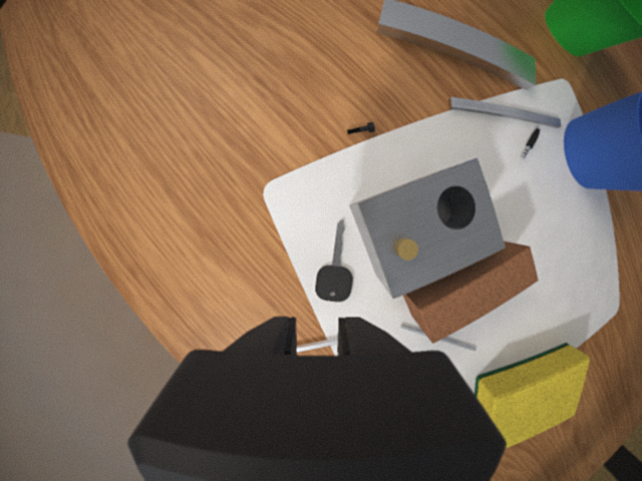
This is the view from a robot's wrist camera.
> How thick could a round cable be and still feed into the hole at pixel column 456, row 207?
roughly 23 mm
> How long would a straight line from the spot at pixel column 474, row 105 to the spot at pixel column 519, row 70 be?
roughly 60 mm
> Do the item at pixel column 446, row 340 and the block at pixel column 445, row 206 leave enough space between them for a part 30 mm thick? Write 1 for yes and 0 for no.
1
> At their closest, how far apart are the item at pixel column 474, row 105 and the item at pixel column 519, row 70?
roughly 22 mm
